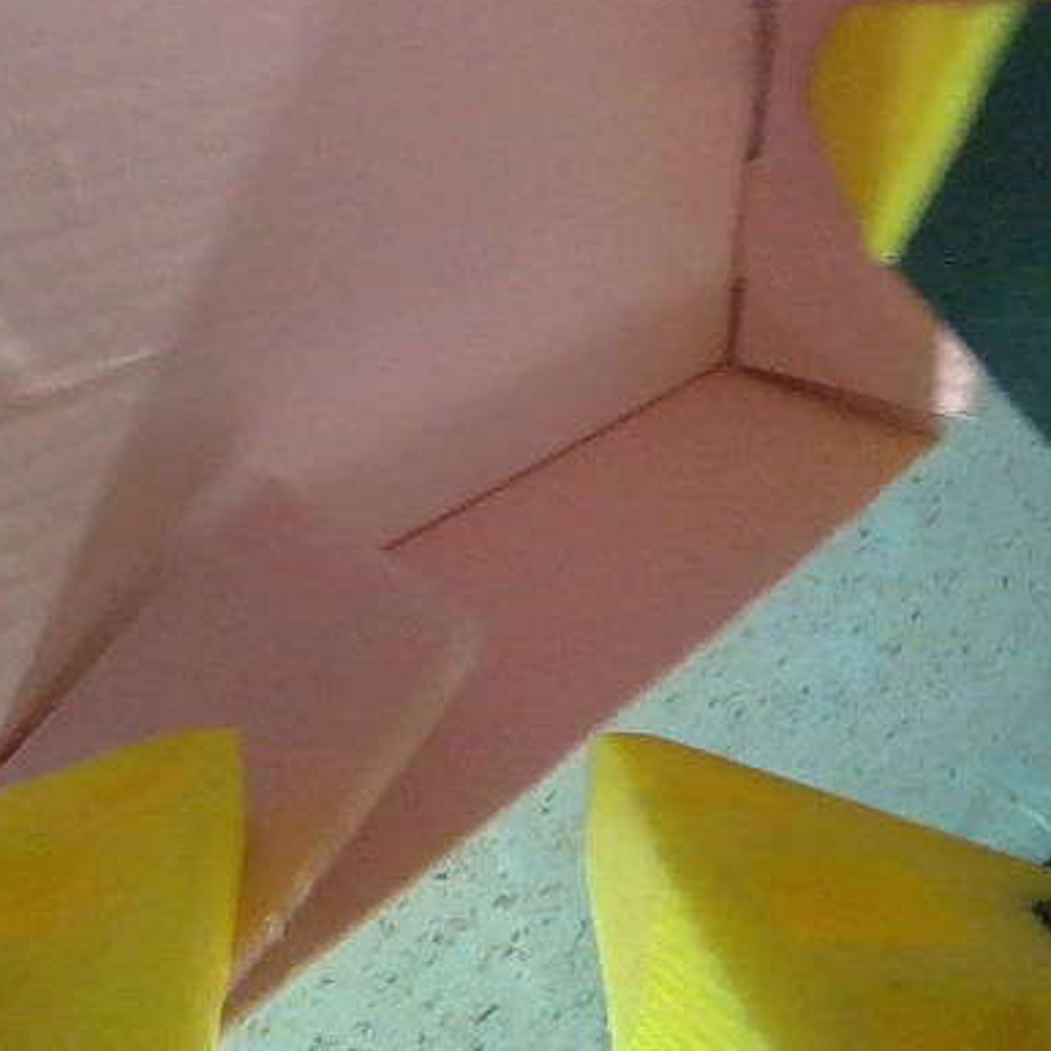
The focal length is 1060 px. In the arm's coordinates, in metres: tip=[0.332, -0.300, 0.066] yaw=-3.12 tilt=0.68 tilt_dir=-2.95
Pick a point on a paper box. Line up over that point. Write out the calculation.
Paper box: pixel (69, 137)
Where the gripper would land: (350, 728)
Error right in the image ≈ -0.006 m
Error up in the image ≈ 0.051 m
Image right, in the arm's axes = (cos(yaw), sin(yaw)) = (cos(-3.12), sin(-3.12)) = (-1.000, -0.022)
Image up, in the arm's axes = (-sin(yaw), cos(yaw)) = (0.022, -1.000)
Move = error right · image right + error up · image up = -0.006 · (-1.000, -0.022) + 0.051 · (0.022, -1.000) = (0.007, -0.051) m
Target = tip + move = (0.332, -0.300) + (0.007, -0.051) = (0.339, -0.351) m
Length of the move = √(0.007² + (-0.051)²) = 0.051 m
Lined up to begin with (within 0.02 m)? 0.051 ≥ 0.02, so no
